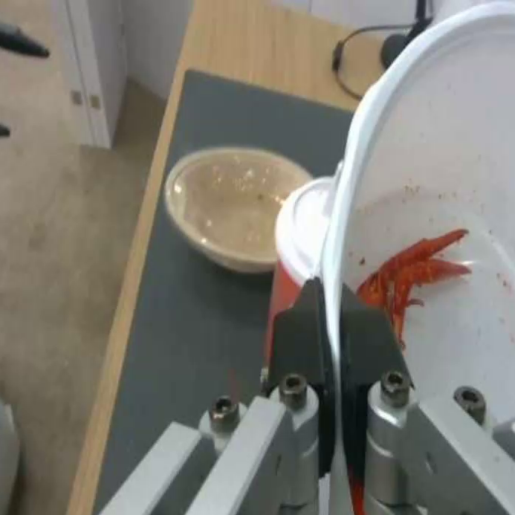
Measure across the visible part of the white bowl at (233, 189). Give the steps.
Actual size ≈ 15.3 cm
Edges: (206, 255), (251, 148)
Size in pixels = √((251 - 206)² + (255 - 148)²) = 116 px
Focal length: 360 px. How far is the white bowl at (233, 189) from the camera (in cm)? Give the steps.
Distance from the camera = focal length × actual size / size in pixels = 360 × 15.3 / 116 = 47.5 cm
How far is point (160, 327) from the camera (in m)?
0.441
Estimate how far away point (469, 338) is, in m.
0.199
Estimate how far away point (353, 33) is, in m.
0.841
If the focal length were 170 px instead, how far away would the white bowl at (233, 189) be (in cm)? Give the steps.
Distance from the camera = focal length × actual size / size in pixels = 170 × 15.3 / 116 = 22.4 cm
